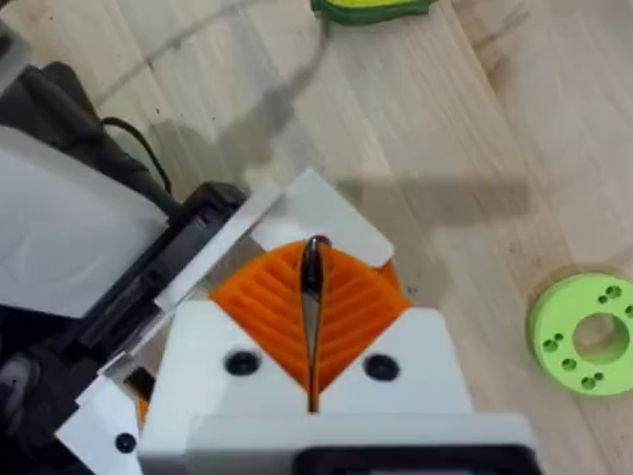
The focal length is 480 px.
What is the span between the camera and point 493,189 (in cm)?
35.8

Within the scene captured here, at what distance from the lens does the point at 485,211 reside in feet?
1.182

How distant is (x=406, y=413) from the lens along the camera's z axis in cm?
10.7

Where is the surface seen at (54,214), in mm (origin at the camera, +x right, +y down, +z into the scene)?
(-86, -8, 156)

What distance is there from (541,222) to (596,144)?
0.216 ft

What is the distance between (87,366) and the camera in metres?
0.212

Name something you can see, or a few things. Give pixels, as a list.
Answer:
- thin dark screw [315, 269]

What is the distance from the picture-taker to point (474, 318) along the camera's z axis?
0.369 metres

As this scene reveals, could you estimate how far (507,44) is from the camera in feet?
1.144

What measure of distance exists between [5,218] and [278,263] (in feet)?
0.283

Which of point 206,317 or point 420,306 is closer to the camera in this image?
point 206,317

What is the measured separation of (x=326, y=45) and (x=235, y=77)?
0.241 ft

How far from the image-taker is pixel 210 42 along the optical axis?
1.212 feet

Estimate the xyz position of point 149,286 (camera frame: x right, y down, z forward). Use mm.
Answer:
(-69, 21, 198)

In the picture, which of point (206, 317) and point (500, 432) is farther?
point (206, 317)

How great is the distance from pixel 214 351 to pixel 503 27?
330mm

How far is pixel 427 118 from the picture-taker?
35.8cm

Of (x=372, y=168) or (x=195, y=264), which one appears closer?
(x=195, y=264)
